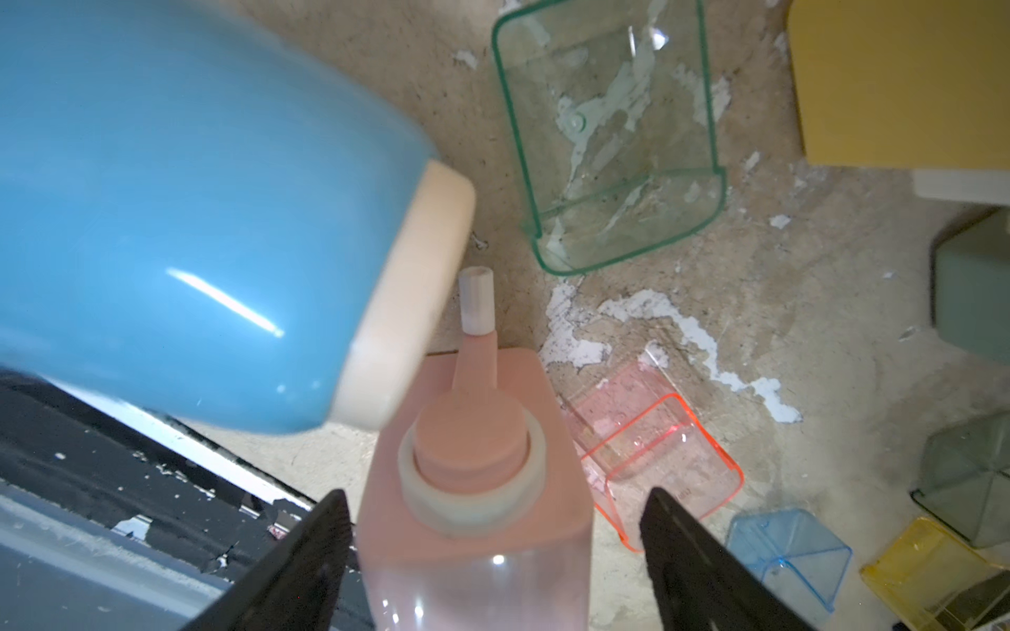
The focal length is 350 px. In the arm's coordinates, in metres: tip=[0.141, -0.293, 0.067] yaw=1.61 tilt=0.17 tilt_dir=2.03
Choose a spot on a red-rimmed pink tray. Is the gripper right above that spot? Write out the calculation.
Red-rimmed pink tray: pixel (655, 454)
Where the gripper would land: (502, 509)
Gap right in the picture ≈ 0.086 m
Gap up in the picture ≈ -0.048 m (measured parallel to the ground, though from here the point appears above the landing spot)
Picture right, in the arm's axes = (cos(yaw), sin(yaw)) = (cos(1.61), sin(1.61)) = (-0.039, 0.999)
Picture up, in the arm's axes = (-sin(yaw), cos(yaw)) = (-0.999, -0.039)
Move = gap right · picture right + gap up · picture up = 0.086 · (-0.039, 0.999) + (-0.048) · (-0.999, -0.039) = (0.045, 0.088) m
New position = tip + move = (0.141, -0.293) + (0.045, 0.088) = (0.186, -0.205) m
Distance to move = √(0.045² + 0.088²) = 0.099 m
Lined up (within 0.02 m)? 0.099 ≥ 0.02, so no
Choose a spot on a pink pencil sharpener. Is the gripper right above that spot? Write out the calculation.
Pink pencil sharpener: pixel (475, 524)
Where the gripper would land: (502, 509)
Gap right in the picture ≈ -0.008 m
Gap up in the picture ≈ 0.019 m (measured parallel to the ground, though from here the point appears below the landing spot)
Picture right, in the arm's axes = (cos(yaw), sin(yaw)) = (cos(1.61), sin(1.61)) = (-0.039, 0.999)
Picture up, in the arm's axes = (-sin(yaw), cos(yaw)) = (-0.999, -0.039)
Move = gap right · picture right + gap up · picture up = -0.008 · (-0.039, 0.999) + 0.019 · (-0.999, -0.039) = (-0.019, -0.009) m
New position = tip + move = (0.141, -0.293) + (-0.019, -0.009) = (0.122, -0.302) m
Distance to move = √((-0.019)² + (-0.009)²) = 0.021 m
Lined up (within 0.02 m)? 0.021 ≥ 0.02, so no
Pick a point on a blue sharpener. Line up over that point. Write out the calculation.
Blue sharpener: pixel (191, 217)
Where the gripper would land: (502, 509)
Gap right in the picture ≈ -0.036 m
Gap up in the picture ≈ 0.077 m
Picture right, in the arm's axes = (cos(yaw), sin(yaw)) = (cos(1.61), sin(1.61)) = (-0.039, 0.999)
Picture up, in the arm's axes = (-sin(yaw), cos(yaw)) = (-0.999, -0.039)
Move = gap right · picture right + gap up · picture up = -0.036 · (-0.039, 0.999) + 0.077 · (-0.999, -0.039) = (-0.076, -0.039) m
New position = tip + move = (0.141, -0.293) + (-0.076, -0.039) = (0.065, -0.332) m
Distance to move = √((-0.076)² + (-0.039)²) = 0.085 m
Lined up before the move (within 0.02 m)? 0.085 ≥ 0.02, so no
